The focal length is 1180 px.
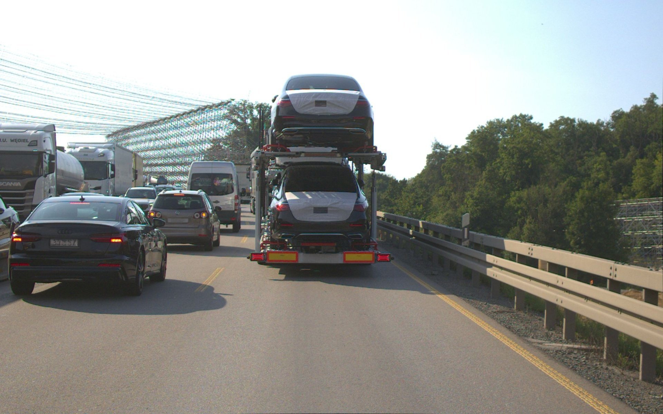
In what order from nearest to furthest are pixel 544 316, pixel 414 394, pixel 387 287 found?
pixel 414 394
pixel 544 316
pixel 387 287

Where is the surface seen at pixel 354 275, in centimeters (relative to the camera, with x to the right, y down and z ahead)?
(47, 132, 2159)

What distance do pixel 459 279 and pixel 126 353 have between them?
37.8 feet

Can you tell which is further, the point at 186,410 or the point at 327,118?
the point at 327,118

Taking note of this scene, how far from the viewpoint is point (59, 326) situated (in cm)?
1328

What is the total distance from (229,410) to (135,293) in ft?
28.0

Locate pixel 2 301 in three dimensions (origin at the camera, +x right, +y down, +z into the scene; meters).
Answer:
(-4.48, 1.34, 16.22)

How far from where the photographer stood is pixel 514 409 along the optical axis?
8462mm

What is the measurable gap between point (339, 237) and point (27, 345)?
9.73 meters

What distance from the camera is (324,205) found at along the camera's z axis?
20.7 m

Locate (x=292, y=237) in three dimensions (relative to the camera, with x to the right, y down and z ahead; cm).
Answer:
(-64, 61, 2088)

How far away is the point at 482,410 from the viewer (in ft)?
27.8

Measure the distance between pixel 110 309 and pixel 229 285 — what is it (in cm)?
444

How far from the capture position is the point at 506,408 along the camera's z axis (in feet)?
27.8

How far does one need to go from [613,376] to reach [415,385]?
2.10 meters

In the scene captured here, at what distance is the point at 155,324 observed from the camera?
13658mm

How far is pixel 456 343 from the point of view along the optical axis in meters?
12.2

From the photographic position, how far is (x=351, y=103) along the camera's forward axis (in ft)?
68.1

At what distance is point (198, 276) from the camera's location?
69.4 feet

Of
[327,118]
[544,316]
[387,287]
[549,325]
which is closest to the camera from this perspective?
[549,325]

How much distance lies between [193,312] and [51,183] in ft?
93.5

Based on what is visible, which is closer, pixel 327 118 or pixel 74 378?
pixel 74 378
